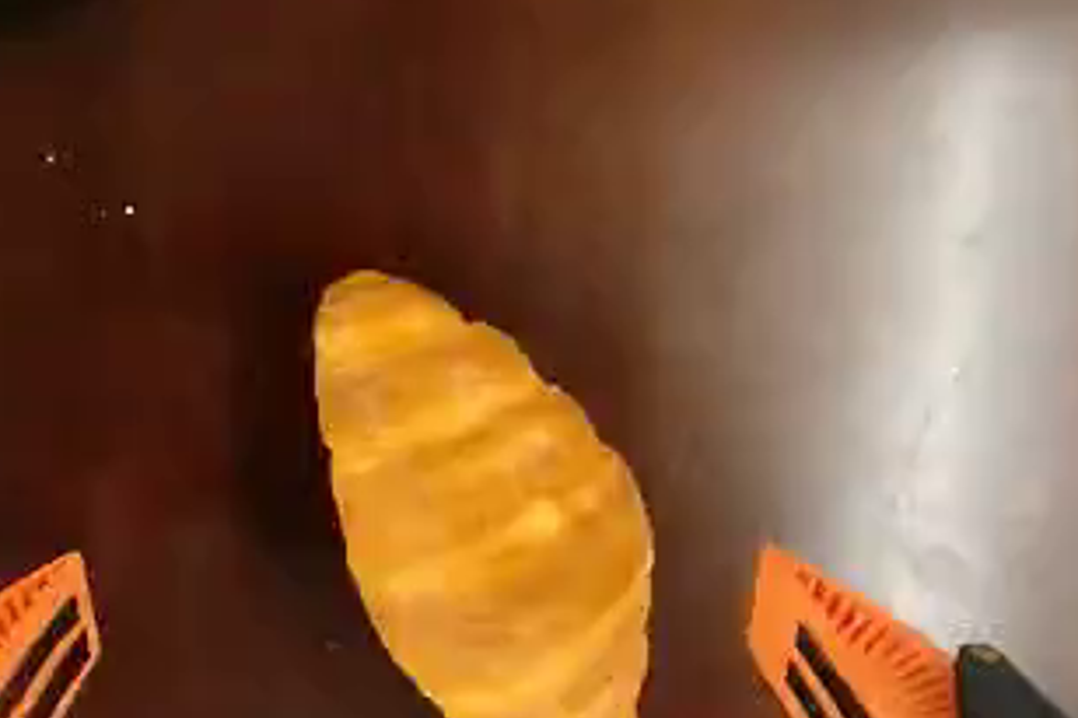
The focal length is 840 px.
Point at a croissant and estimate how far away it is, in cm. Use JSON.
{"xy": [495, 523], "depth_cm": 17.2}
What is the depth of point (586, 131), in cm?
20.4
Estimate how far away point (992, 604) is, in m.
0.243
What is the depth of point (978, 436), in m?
0.233
